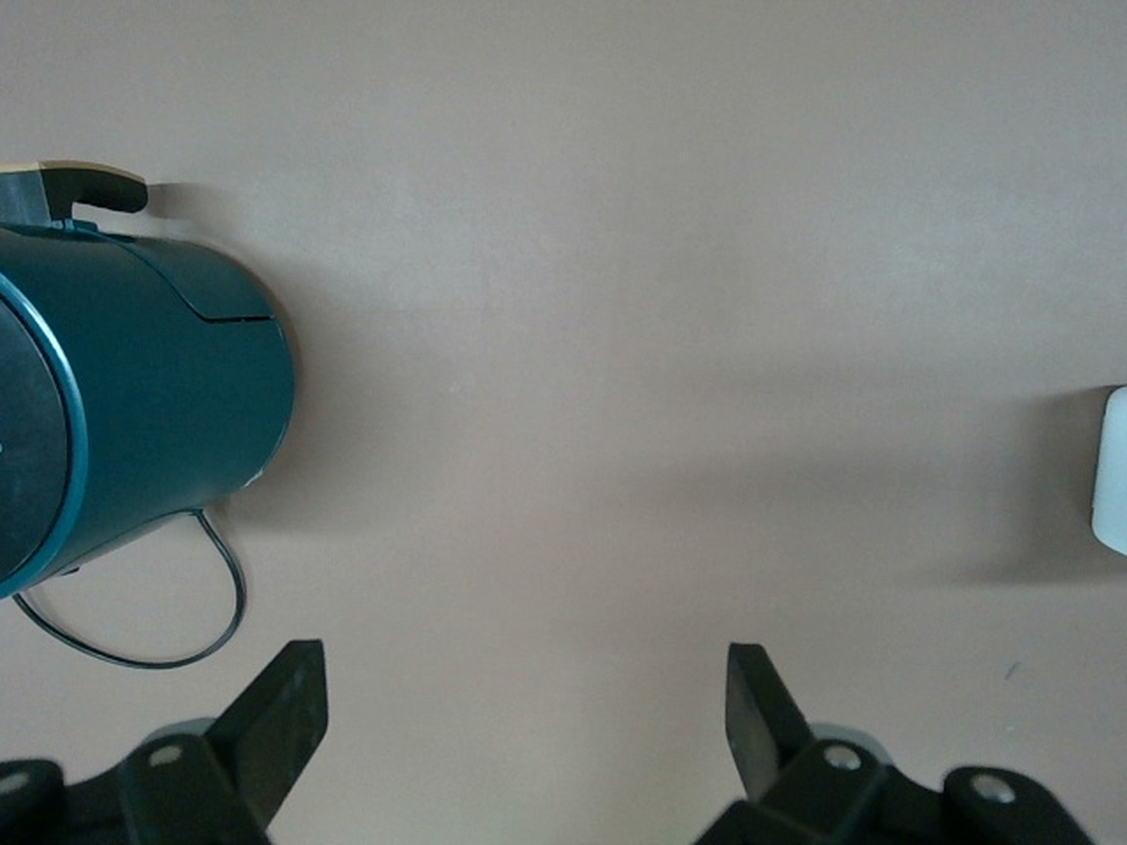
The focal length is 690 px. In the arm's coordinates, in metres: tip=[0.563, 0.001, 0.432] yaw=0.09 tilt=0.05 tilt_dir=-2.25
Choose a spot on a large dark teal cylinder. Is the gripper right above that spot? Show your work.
Large dark teal cylinder: pixel (147, 368)
Where the gripper would land: (575, 438)
Error right in the picture ≈ -0.250 m
Error up in the picture ≈ 0.073 m
Picture right, in the arm's axes = (cos(yaw), sin(yaw)) = (cos(0.09), sin(0.09)) = (0.996, 0.090)
Picture up, in the arm's axes = (-sin(yaw), cos(yaw)) = (-0.090, 0.996)
Move = error right · picture right + error up · picture up = -0.250 · (0.996, 0.090) + 0.073 · (-0.090, 0.996) = (-0.256, 0.050) m
Goal = tip + move = (0.563, 0.001) + (-0.256, 0.050) = (0.307, 0.051) m
Distance to move = √((-0.256)² + 0.050²) = 0.261 m
Lined up (within 0.02 m)? 0.261 ≥ 0.02, so no
